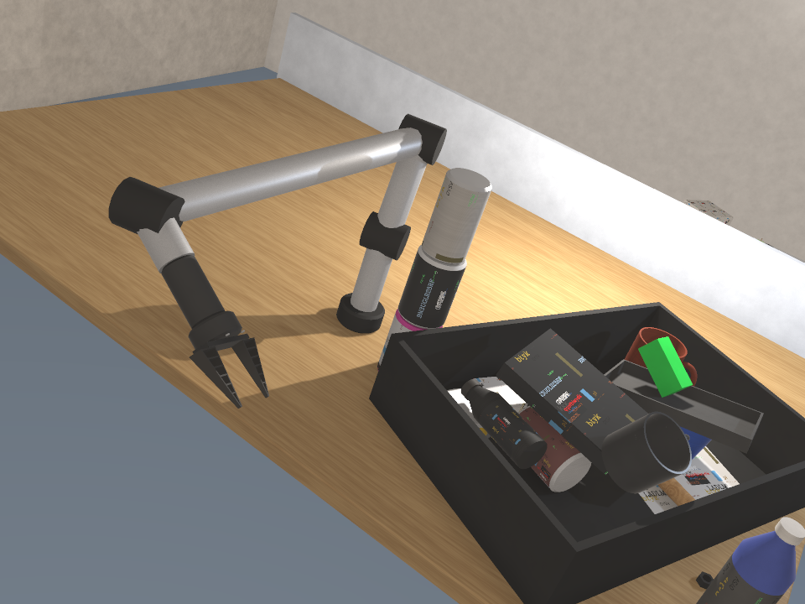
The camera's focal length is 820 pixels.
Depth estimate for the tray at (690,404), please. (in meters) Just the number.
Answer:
1.282
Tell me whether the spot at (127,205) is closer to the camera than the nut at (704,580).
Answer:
yes
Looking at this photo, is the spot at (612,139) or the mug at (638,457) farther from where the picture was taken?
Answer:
spot at (612,139)
